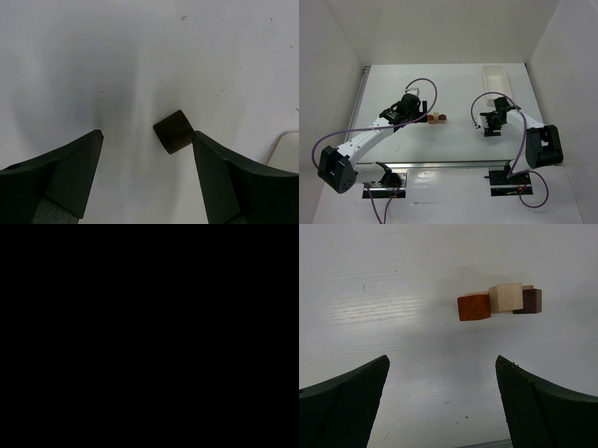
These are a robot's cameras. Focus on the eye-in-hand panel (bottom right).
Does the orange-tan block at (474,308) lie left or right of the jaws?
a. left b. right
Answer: b. right
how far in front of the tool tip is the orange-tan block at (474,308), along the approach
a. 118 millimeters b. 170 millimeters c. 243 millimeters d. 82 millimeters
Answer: d. 82 millimeters
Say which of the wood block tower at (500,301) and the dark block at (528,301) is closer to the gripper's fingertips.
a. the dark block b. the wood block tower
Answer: b. the wood block tower
